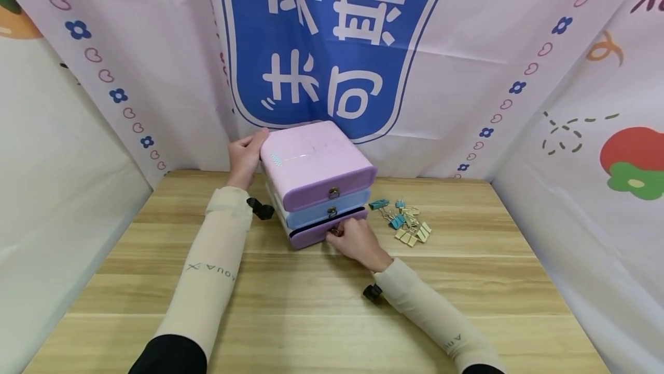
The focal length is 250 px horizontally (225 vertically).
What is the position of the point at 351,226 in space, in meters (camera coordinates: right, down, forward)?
(0.023, 0.088, 0.511)

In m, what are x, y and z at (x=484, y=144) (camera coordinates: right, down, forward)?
(0.420, -0.138, 0.724)

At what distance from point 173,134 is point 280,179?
432 mm

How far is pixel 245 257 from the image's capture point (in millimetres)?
571

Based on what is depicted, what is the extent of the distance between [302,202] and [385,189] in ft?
1.155

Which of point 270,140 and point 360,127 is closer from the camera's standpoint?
point 270,140

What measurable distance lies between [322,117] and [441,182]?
0.448m

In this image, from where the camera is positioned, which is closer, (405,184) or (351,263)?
(351,263)

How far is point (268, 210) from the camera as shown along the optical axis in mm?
491

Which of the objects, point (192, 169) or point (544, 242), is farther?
point (192, 169)

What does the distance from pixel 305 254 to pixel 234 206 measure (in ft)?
0.775

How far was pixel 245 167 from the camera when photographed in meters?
0.484

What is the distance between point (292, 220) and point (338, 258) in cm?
16.5

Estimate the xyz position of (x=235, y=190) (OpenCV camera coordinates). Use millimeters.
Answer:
(-188, 5, 450)

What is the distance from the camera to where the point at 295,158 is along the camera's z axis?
48.0 cm

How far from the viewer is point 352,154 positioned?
50.8cm

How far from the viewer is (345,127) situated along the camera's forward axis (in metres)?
0.615

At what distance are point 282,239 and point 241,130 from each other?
0.323 m

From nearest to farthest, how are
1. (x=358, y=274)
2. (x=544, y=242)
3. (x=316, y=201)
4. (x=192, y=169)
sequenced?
1. (x=316, y=201)
2. (x=358, y=274)
3. (x=544, y=242)
4. (x=192, y=169)

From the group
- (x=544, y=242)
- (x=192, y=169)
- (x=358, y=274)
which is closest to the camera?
(x=358, y=274)

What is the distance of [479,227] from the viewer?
67.6 centimetres

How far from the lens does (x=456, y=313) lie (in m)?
0.416

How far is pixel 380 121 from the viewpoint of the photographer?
0.627 meters
